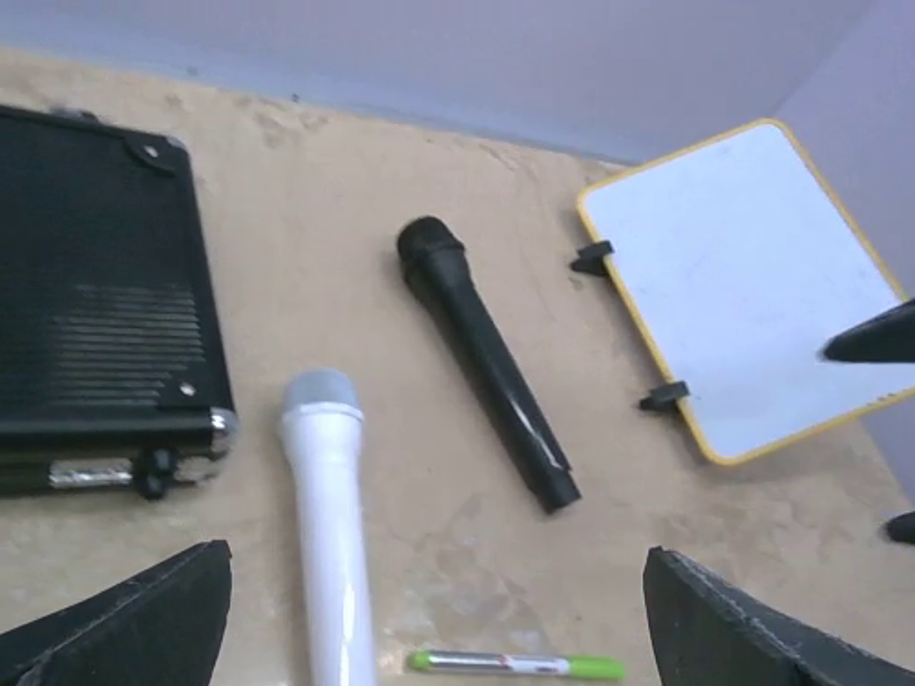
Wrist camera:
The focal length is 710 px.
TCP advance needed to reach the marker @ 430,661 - 0.09 meters
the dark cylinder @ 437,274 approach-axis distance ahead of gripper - 0.34 meters
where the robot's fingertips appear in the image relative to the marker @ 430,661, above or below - above
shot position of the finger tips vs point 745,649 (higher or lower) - higher
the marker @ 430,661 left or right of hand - left
